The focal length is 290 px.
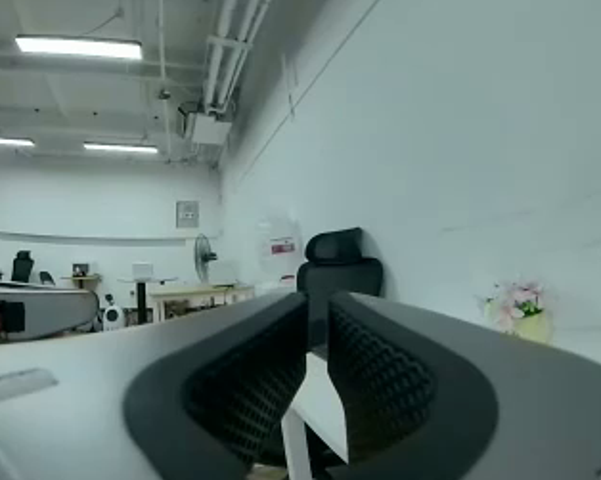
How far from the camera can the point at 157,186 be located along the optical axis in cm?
544.0

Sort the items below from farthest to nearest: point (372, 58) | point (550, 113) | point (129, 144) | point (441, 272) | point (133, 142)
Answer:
point (133, 142)
point (129, 144)
point (372, 58)
point (441, 272)
point (550, 113)

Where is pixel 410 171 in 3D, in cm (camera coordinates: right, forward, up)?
(42.1, 103.3, 24.9)

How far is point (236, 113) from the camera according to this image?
13.042 ft

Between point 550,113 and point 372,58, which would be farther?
point 372,58

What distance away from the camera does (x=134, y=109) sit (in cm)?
389.4

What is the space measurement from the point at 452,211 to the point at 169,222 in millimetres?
5589

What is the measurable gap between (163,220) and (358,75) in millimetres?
5225

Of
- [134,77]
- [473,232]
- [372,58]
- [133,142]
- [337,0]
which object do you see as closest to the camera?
[473,232]

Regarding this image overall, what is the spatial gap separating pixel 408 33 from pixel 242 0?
1.408 m

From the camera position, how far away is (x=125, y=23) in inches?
90.37

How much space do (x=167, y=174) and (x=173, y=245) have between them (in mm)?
1415

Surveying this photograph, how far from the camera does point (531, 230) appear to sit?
645 mm

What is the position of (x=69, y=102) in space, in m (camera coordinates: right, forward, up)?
(-3.621, 3.449, 1.861)

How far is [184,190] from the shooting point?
5629 millimetres

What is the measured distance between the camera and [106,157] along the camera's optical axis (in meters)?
5.051

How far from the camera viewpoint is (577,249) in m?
0.539

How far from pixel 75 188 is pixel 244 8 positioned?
17.058ft

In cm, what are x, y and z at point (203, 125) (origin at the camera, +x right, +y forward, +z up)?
(-129.9, 348.8, 145.2)

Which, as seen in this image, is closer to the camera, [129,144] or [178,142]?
[129,144]

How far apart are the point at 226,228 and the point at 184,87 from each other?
2554 mm

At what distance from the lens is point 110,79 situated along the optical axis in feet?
10.161

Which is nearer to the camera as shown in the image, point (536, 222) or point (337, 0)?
point (536, 222)
